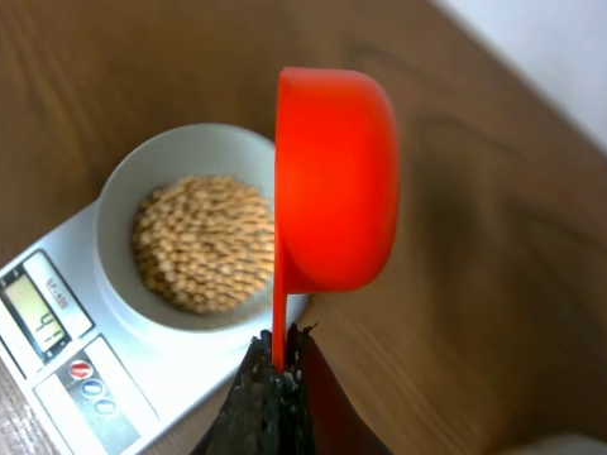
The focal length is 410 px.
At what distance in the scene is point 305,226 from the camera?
0.095 m

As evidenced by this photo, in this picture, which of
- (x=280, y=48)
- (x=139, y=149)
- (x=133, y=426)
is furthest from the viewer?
(x=280, y=48)

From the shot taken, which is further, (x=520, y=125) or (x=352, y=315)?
(x=520, y=125)

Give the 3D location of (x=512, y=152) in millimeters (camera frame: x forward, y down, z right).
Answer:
(359, -63, 175)

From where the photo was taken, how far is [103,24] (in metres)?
0.342

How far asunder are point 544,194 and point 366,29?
20.8cm

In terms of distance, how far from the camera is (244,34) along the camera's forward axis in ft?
1.172

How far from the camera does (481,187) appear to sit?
1.132 ft

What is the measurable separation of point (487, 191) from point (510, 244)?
0.046 meters

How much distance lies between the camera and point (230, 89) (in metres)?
0.340

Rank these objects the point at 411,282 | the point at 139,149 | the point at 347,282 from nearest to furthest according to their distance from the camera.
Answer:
the point at 347,282, the point at 139,149, the point at 411,282

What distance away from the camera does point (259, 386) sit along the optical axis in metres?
0.072

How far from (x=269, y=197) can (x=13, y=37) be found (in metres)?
0.274

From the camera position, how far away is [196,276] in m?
0.248

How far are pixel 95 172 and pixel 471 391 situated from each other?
0.322 meters

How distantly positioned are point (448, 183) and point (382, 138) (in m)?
0.262

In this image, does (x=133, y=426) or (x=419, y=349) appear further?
(x=419, y=349)

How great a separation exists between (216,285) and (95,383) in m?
0.101

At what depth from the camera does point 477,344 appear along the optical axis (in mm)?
310

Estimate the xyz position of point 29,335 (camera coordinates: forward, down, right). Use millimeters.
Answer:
(254, 71, -180)

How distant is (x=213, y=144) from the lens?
0.246m

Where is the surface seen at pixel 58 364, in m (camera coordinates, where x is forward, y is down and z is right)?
(0.252, 0.089, -0.158)
